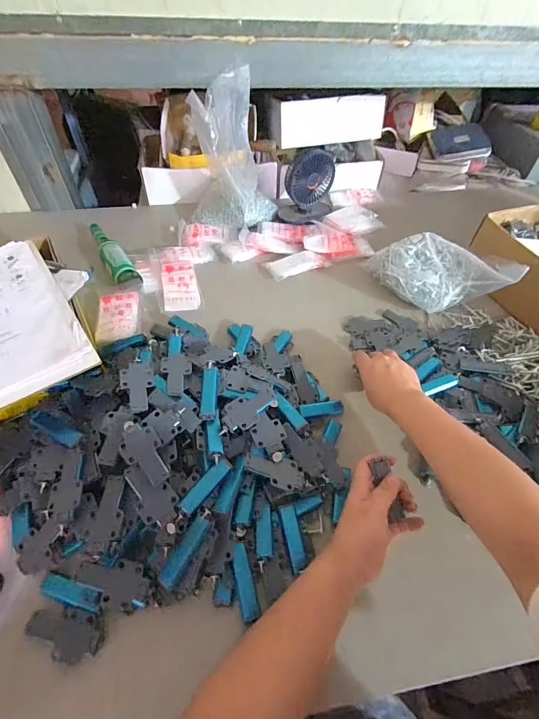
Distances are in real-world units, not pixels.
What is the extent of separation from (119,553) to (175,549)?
0.06 meters

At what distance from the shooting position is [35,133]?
0.77 meters

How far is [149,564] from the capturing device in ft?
1.29

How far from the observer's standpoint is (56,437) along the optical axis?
43.0 cm

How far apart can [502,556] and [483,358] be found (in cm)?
36.2

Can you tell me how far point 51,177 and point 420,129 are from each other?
41.50 inches

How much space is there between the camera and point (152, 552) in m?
0.40

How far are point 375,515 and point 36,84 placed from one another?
98.5 cm

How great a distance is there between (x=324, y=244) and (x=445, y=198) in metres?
0.51

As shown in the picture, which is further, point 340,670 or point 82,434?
point 82,434

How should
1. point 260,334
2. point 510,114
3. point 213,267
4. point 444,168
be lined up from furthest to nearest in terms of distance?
point 510,114, point 444,168, point 213,267, point 260,334

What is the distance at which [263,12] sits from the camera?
26.94 inches

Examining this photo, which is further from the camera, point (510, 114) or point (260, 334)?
point (510, 114)

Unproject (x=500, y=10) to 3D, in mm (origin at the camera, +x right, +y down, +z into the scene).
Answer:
(490, -738, 746)

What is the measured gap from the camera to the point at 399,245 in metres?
0.71

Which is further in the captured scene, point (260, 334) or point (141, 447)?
point (260, 334)

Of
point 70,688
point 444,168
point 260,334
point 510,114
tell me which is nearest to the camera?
point 70,688

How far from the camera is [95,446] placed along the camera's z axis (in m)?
0.43

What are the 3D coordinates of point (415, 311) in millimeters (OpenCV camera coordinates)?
(289, -94, 698)

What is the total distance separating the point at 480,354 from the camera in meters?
0.62

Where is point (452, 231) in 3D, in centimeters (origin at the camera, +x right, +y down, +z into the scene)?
(55.7, -38.9, 107.0)

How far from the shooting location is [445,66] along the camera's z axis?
0.80 meters

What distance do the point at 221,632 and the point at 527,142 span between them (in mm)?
1605
